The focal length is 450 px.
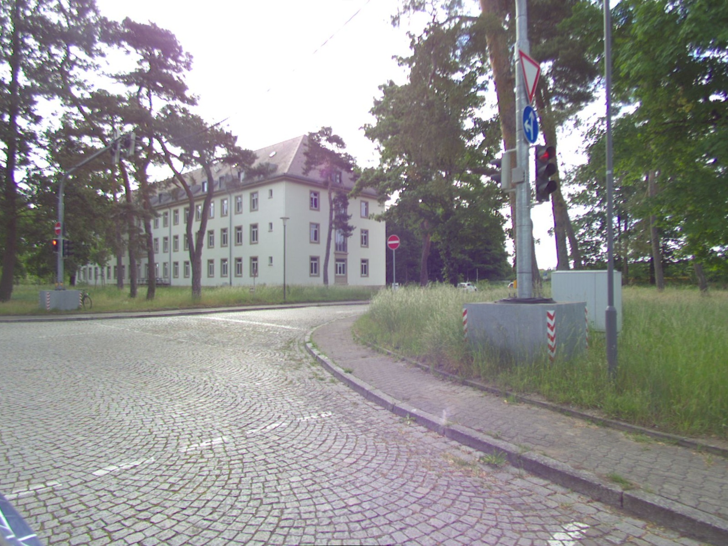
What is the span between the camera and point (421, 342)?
341 inches

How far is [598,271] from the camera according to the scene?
8.40 metres

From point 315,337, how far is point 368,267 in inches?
1721

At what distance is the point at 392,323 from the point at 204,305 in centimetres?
1741

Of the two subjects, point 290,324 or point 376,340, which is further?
point 290,324

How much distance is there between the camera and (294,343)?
12.2 metres

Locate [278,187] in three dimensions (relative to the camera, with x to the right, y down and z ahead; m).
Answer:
(-8.92, -8.59, 46.70)

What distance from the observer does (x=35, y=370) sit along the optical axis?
7.74 meters

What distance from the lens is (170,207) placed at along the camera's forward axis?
60901 millimetres

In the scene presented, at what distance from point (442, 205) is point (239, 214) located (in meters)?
34.1

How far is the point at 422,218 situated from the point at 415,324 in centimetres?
1369

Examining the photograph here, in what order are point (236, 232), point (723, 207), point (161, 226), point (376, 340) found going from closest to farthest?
point (376, 340) < point (723, 207) < point (236, 232) < point (161, 226)

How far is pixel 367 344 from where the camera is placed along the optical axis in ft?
34.5

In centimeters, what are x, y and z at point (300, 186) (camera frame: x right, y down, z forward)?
(-674, -883, 4757)

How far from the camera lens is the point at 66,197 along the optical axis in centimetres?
2347

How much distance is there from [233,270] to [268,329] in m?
38.3

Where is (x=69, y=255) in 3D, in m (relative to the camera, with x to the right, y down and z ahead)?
(-14.25, -0.82, 21.53)

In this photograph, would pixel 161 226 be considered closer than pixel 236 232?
No

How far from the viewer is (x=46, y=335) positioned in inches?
515

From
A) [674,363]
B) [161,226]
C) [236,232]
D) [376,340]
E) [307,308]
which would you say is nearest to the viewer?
[674,363]

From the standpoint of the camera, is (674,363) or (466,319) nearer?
(674,363)

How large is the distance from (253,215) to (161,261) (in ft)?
72.7

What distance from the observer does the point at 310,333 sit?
13470mm
